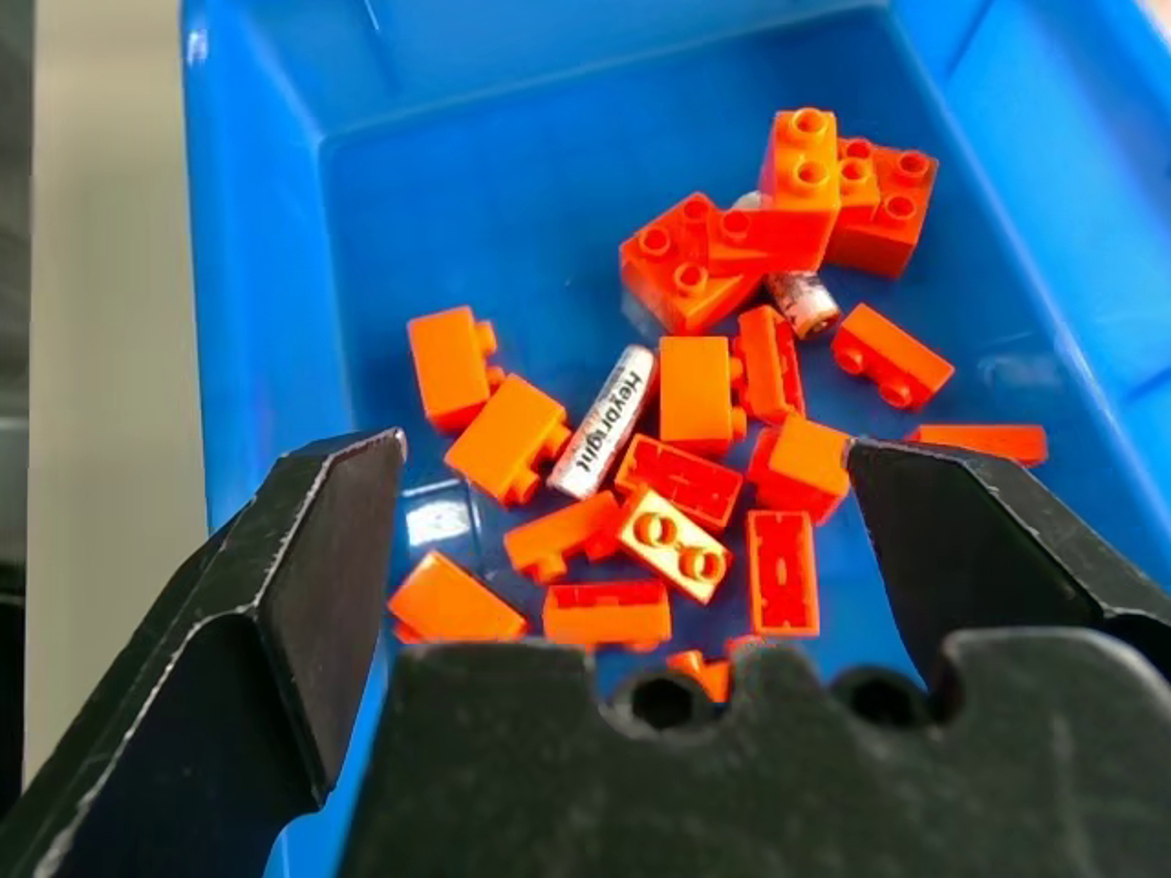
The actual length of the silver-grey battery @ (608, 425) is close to 4 centimeters.
